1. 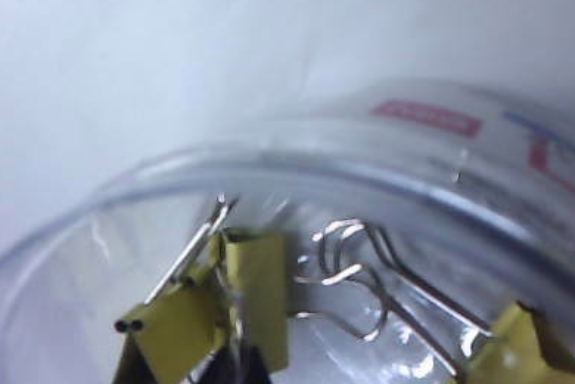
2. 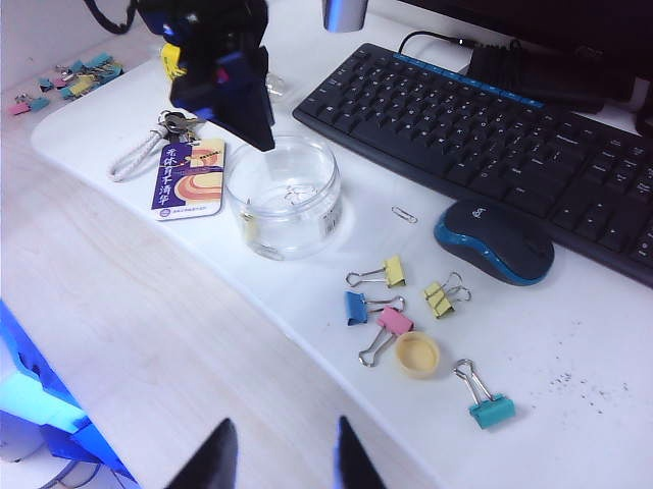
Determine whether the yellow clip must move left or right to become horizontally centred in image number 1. right
